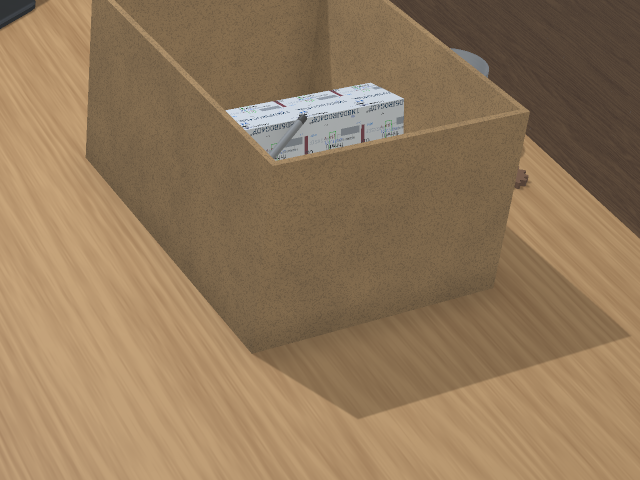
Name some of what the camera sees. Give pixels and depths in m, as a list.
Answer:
- pen (288, 136): 1.695 m

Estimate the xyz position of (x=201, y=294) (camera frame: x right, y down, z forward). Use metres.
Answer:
(-0.123, 0.057, 1.738)

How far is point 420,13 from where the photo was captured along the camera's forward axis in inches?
174.03

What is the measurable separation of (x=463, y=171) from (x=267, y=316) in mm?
247

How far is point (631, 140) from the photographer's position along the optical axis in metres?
3.970

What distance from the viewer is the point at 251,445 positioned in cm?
154.9

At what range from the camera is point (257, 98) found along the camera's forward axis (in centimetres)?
201.6

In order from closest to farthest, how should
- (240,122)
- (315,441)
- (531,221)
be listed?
(315,441) < (240,122) < (531,221)

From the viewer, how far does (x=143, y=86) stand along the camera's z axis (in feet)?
5.760

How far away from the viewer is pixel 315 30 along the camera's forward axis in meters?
2.006

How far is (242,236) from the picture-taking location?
1.627 m

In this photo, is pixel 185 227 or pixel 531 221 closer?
pixel 185 227

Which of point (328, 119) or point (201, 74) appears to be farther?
point (201, 74)

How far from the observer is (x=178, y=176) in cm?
172.7

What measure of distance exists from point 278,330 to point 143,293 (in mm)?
158

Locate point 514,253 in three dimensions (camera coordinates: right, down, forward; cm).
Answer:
(21.8, 1.5, 187.0)

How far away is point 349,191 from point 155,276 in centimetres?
26.1

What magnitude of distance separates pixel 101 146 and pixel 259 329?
14.17 inches
